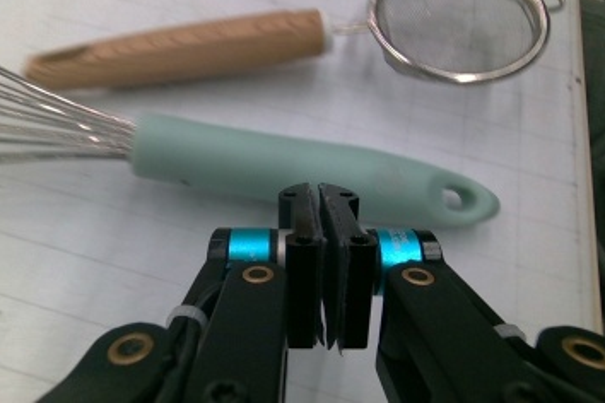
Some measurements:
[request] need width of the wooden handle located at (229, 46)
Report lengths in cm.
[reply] 2
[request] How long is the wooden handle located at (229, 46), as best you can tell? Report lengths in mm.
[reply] 117
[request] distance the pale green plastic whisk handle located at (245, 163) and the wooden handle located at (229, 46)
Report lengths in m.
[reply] 0.05
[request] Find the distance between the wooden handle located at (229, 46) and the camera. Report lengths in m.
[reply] 0.14
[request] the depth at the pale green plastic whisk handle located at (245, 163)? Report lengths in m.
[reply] 0.13
